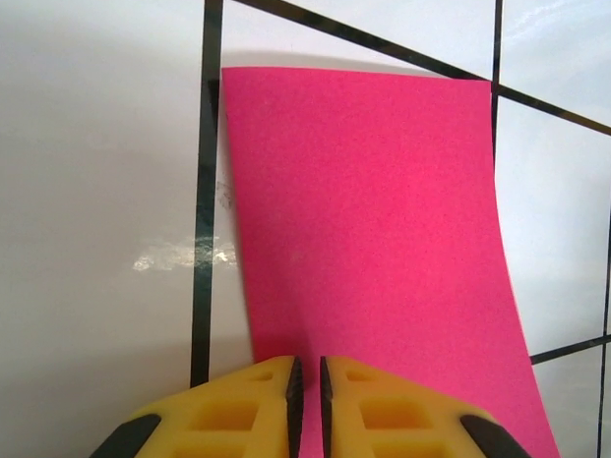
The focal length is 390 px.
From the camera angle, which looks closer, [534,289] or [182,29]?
[182,29]

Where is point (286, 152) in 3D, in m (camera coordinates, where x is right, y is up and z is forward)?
(-0.004, 0.018, 0.090)

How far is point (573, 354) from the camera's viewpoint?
172 mm

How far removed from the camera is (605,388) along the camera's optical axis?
190 mm

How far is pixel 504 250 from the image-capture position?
140 millimetres

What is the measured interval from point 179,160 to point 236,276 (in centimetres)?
2.7

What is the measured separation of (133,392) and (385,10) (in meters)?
0.111

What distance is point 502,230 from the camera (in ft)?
0.455

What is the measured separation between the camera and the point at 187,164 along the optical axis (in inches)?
3.11

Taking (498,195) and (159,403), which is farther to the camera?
(498,195)

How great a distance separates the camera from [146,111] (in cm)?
7.5

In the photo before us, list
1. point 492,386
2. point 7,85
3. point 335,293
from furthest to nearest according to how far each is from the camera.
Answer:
point 492,386
point 335,293
point 7,85

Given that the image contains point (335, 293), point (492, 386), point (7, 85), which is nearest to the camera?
point (7, 85)

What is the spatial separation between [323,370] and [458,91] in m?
0.094

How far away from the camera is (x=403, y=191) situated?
111 mm

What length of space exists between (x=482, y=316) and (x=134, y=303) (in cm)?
11.0

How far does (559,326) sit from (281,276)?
0.138 m

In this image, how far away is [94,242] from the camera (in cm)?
7.1

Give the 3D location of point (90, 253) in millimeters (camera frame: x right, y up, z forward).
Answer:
(-39, -4, 70)

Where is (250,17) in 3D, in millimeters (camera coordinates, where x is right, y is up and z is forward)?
(-12, 47, 85)

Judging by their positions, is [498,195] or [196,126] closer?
[196,126]

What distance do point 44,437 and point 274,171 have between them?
0.067 meters

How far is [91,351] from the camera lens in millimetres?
71
